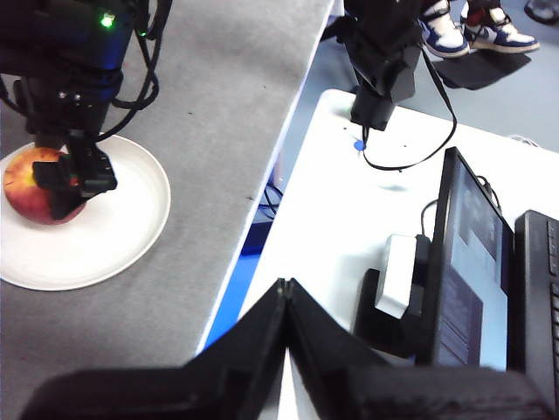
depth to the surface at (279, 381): 4.3 in
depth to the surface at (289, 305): 4.3 in
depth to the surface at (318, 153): 22.1 in
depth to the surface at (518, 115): 68.9 in
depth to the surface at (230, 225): 18.8 in
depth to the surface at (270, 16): 27.6 in
